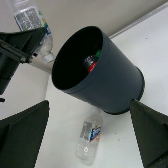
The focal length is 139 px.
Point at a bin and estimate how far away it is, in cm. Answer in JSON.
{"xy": [114, 88], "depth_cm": 41.4}
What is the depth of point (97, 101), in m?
0.44
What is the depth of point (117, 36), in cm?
72.6
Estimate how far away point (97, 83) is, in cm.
37.1
